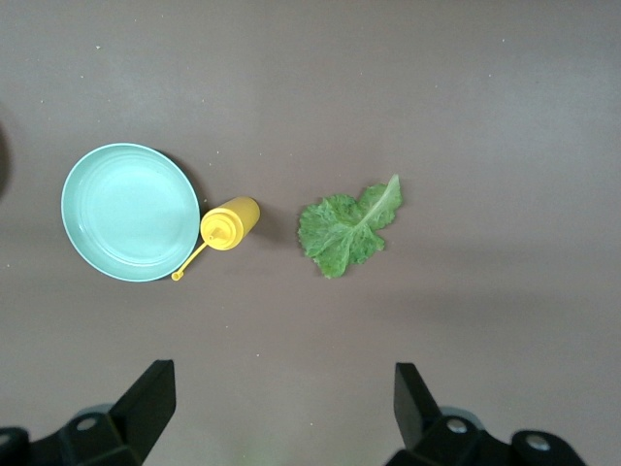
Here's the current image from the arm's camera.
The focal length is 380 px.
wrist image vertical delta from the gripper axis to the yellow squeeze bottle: Up 4.2 cm.
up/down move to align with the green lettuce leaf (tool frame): Up 1.5 cm.
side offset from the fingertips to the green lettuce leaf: Right 4.9 cm.
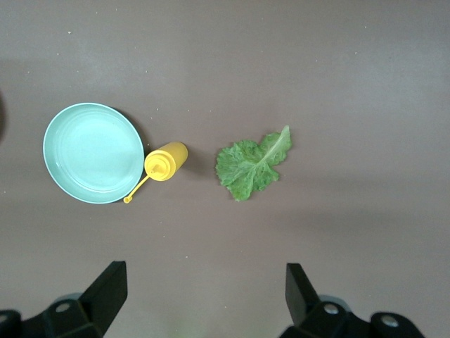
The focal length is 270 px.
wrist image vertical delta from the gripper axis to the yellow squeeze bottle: Up 4.4 cm.
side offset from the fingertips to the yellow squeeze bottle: Left 7.9 cm.
